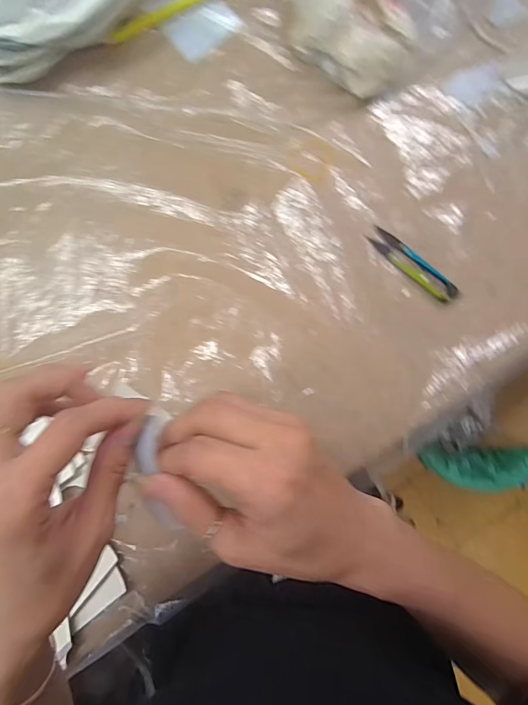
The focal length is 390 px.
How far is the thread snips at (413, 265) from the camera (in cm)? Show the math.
Edge pixels: (374, 229), (457, 297)
Physical size ≈ 10.1 cm
Size in pixels = √((457 − 374)² + (297 − 229)²) = 107 px
Distance from the camera = focal length × physical size / size in pixels = 390 × 10.1 / 107 = 36.8 cm
